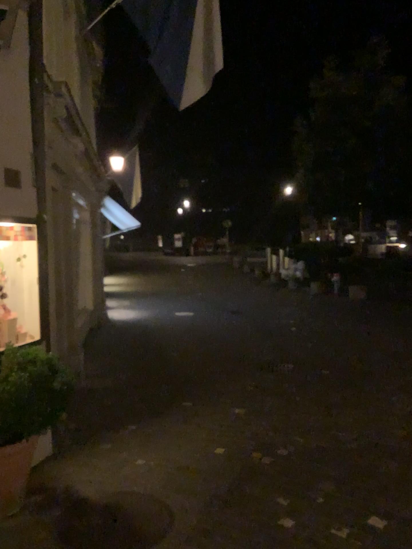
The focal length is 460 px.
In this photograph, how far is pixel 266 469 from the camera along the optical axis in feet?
11.2

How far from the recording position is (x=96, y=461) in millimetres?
3594

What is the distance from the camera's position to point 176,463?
354 cm

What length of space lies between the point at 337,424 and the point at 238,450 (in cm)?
108

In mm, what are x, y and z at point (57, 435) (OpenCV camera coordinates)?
(-1274, 1445, 4000)

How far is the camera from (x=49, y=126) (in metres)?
4.07

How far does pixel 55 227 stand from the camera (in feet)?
14.3

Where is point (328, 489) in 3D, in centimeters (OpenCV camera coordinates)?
(83, 148, 311)

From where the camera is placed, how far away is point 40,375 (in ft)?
9.14

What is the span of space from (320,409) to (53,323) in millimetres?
2764

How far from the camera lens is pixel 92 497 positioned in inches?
120

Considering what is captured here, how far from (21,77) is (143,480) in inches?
121

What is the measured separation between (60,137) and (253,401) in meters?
3.34

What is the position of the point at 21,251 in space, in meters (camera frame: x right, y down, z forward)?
(-1.44, -0.14, 3.61)

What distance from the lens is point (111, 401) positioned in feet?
16.4

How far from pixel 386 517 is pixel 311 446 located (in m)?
1.06

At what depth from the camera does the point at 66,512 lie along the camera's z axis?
2879 mm
